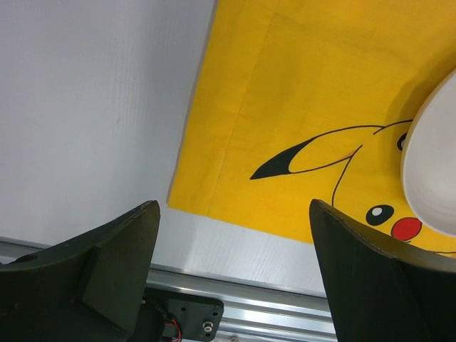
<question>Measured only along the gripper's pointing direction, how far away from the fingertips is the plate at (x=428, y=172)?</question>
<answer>It's 3.8 in.</answer>
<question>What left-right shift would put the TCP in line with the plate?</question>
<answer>Best guess: 7.7 in to the right.</answer>
